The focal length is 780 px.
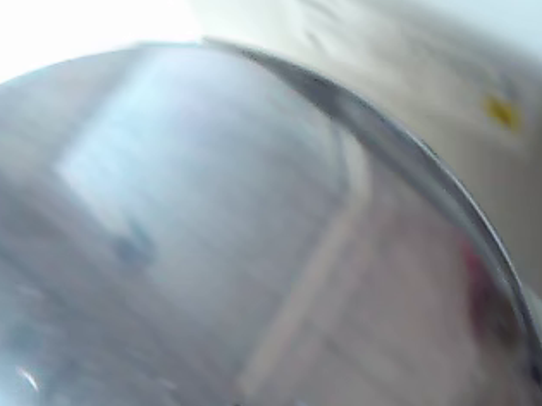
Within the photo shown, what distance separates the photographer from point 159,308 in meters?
0.222

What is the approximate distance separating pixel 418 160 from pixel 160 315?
0.094 metres

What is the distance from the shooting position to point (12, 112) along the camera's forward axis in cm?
25.1

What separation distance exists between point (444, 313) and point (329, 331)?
3.3 centimetres

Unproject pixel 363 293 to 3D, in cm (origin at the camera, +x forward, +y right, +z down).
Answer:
(22.7, 2.7, 2.6)

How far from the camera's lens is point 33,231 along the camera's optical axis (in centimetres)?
23.2

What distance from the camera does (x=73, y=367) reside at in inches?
8.39

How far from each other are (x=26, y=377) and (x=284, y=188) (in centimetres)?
9.5

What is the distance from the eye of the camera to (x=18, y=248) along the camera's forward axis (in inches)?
9.01

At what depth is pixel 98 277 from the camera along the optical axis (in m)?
0.226

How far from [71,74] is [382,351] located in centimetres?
13.5

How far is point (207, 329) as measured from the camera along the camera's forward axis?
22.0 cm

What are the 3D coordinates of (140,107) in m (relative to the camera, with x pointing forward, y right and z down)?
(0.253, -0.042, -0.031)

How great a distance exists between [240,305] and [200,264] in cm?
1.8

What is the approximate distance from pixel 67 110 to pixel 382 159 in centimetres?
10.2

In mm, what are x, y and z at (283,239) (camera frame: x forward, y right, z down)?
(234, 4, 11)

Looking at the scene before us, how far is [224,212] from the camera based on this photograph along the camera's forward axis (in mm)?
237

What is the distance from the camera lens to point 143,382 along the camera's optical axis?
0.695 ft
